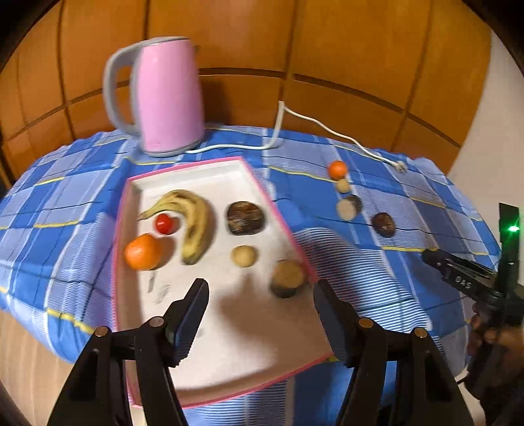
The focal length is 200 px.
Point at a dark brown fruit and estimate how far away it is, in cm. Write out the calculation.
Position in the image: (246, 217)
Opposite edges: (226, 219), (265, 216)
Apparent size = √((265 - 226)² + (219 - 216)²) = 39 px
Physical size ≈ 4.6 cm
Depth = focal length × physical size / apparent size = 200 × 4.6 / 39 = 23.6 cm
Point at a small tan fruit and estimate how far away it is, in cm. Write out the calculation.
Position in the image: (244, 256)
Opposite edges: (244, 245), (244, 267)
Apparent size = 267 - 245 = 22 px
Physical size ≈ 2.3 cm
Depth = focal length × physical size / apparent size = 200 × 2.3 / 22 = 20.9 cm
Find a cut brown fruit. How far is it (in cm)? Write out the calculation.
Position in the image: (288, 278)
Opposite edges: (288, 260), (288, 297)
Apparent size = 297 - 260 = 37 px
Physical size ≈ 3.6 cm
Depth = focal length × physical size / apparent size = 200 × 3.6 / 37 = 19.5 cm
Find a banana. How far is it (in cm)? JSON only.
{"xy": [193, 219], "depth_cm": 21.6}
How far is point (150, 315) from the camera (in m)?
0.16
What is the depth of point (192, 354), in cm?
14.6
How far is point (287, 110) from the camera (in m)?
0.41
